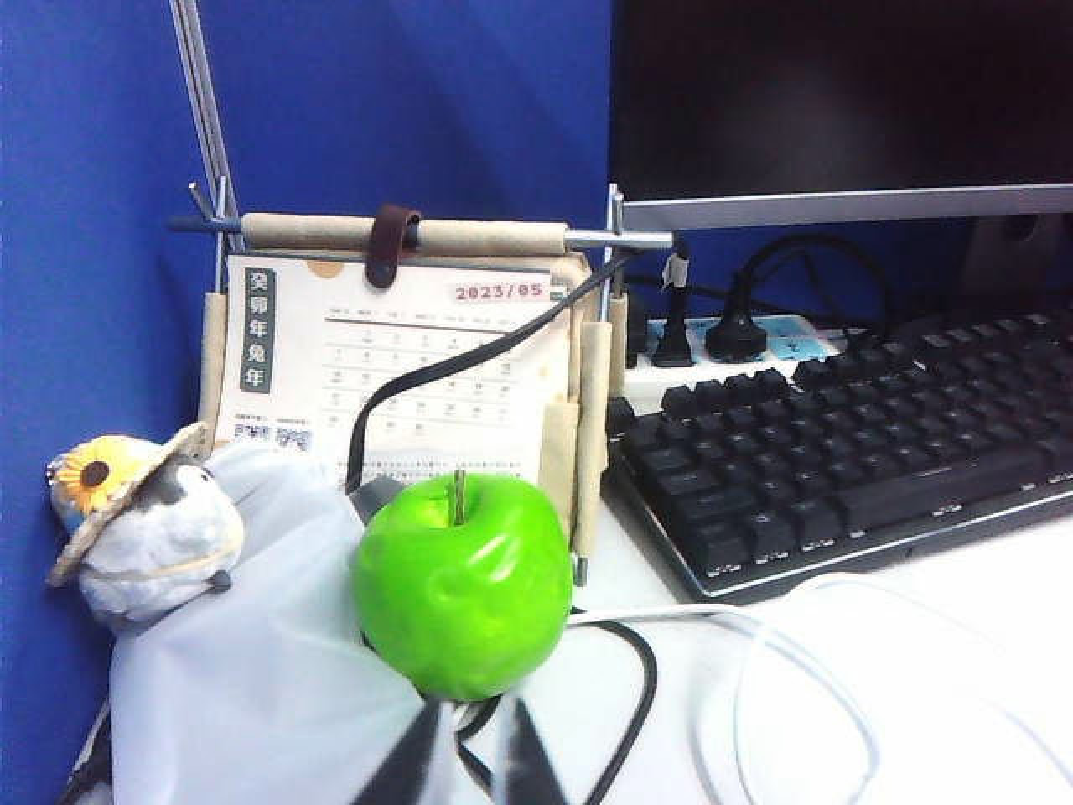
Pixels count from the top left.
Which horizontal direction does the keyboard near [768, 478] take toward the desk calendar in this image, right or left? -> left
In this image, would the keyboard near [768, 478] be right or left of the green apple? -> right
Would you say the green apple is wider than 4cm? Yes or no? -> yes
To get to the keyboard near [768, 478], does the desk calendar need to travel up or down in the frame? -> down
